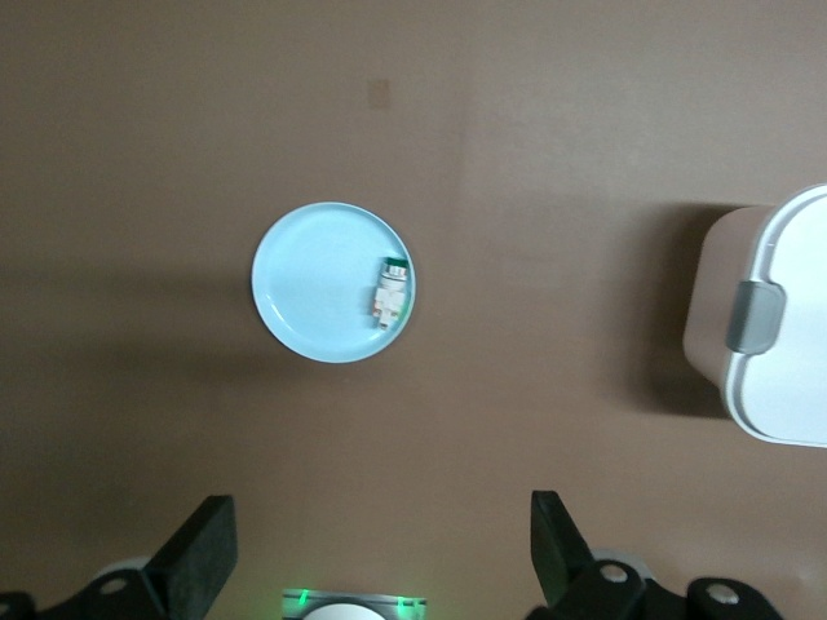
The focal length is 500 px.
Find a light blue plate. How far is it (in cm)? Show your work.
Location: (317, 264)
Endpoints: (252, 282), (415, 282)
Size in pixels = 415 - 252 = 163 px
True size ≈ 18.8 cm
Depth = focal length · true size / size in pixels = 500 · 18.8 / 163 = 57.7 cm
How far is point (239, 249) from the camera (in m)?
0.578
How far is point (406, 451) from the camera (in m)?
0.636
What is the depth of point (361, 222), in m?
0.566
